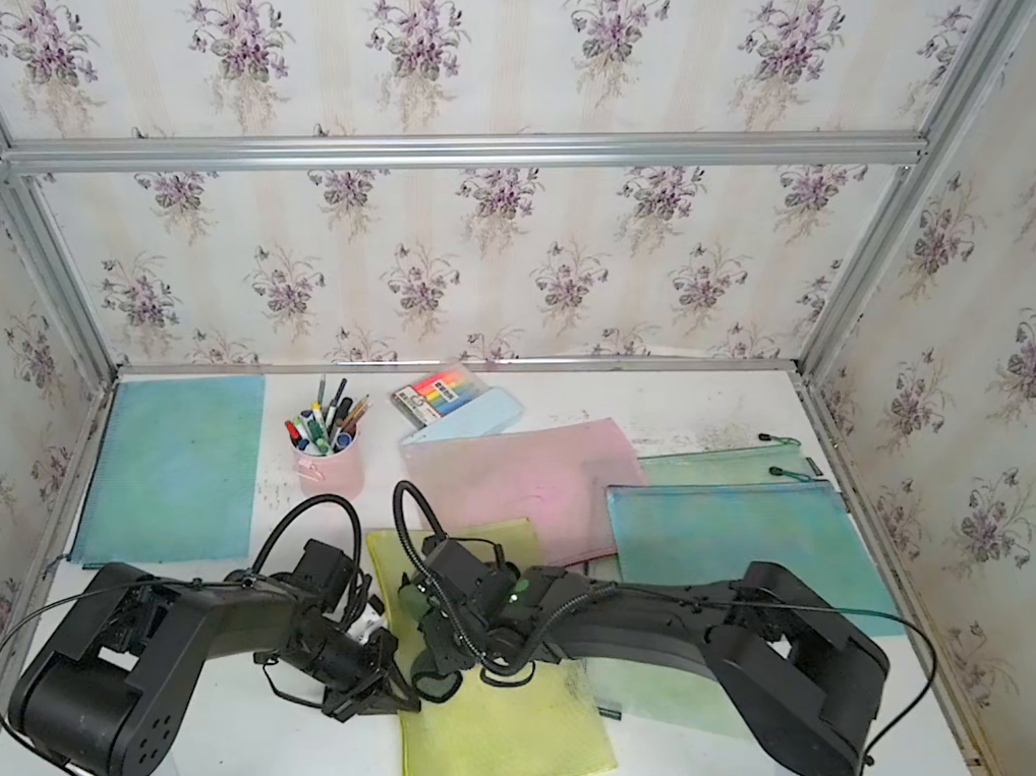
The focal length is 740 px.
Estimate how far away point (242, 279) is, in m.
1.148
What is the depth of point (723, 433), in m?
1.154
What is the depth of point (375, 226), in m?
1.097
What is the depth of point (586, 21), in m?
0.887
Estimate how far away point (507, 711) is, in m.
0.868
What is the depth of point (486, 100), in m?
0.956
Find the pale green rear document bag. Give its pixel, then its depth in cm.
(764, 465), 110.6 cm
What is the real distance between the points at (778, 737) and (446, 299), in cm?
83.8
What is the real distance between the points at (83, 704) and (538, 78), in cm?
85.3
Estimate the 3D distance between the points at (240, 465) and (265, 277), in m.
0.292
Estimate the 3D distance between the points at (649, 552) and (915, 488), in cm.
40.1
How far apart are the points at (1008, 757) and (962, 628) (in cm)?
15.2
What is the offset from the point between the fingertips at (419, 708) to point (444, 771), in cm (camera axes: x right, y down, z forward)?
2.8, 5.8, -3.5
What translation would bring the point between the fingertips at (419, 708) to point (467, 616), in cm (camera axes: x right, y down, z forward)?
5.0, -14.4, -15.3
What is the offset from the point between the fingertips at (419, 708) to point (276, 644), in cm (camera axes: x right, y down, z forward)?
-12.5, -12.8, -19.2
